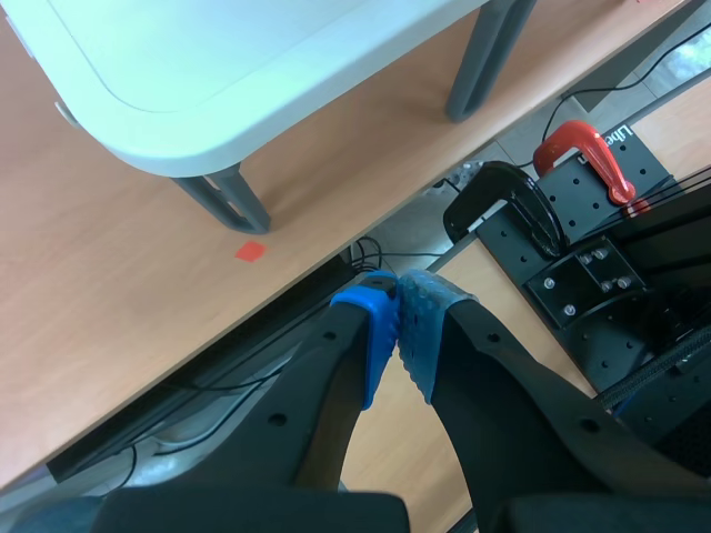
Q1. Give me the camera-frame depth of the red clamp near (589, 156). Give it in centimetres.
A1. about 42.1 centimetres

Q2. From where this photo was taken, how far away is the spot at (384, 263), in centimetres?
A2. about 101.7 centimetres

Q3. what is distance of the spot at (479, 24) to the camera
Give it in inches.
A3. about 12.0 inches

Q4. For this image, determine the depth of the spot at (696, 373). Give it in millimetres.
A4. about 394 millimetres

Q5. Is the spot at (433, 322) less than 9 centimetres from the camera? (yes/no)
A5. no

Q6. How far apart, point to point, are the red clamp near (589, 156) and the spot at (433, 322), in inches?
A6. about 15.5 inches

